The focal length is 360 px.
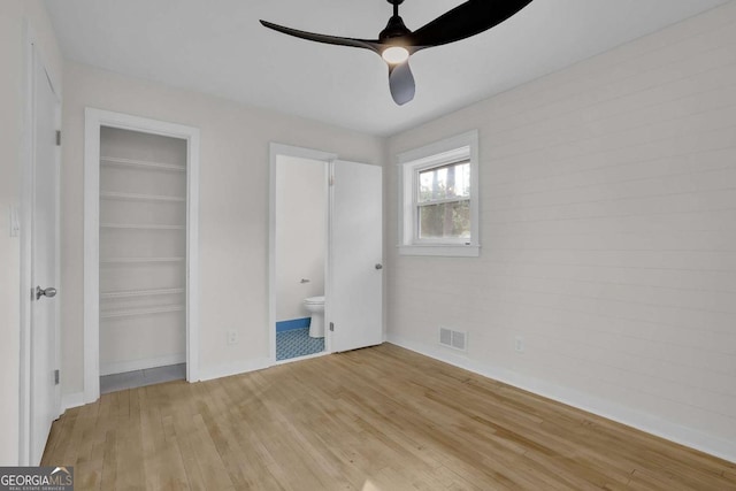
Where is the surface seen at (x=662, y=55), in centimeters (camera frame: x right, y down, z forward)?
(185, -119, 225)

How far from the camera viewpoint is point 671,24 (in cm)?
221

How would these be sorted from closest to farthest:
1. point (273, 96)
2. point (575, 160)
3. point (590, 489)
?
point (590, 489)
point (575, 160)
point (273, 96)

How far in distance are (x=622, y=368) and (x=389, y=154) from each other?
10.4 ft

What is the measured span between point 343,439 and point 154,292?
7.58ft

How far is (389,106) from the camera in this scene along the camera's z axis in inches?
136

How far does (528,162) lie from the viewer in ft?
9.73

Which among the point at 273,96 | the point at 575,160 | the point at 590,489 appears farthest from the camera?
the point at 273,96

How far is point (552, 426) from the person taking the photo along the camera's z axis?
2381mm

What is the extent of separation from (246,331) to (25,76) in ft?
7.88

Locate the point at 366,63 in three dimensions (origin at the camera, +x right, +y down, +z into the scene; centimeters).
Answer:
(-1, -134, 266)

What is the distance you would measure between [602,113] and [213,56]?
9.12 feet

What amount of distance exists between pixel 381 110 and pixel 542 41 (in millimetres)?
1572

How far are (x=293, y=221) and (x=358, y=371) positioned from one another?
2565 millimetres

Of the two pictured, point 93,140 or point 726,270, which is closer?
point 726,270

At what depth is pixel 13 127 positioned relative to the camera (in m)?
1.48

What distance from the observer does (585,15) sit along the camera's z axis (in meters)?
2.11

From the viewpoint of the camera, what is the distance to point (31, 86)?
1.72 m

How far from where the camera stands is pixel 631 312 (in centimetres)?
239

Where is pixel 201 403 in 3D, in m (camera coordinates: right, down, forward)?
(-1.25, 1.19, 2.72)

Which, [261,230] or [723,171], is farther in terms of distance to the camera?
[261,230]

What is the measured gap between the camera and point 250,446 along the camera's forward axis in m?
2.14

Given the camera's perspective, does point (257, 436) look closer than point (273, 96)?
Yes
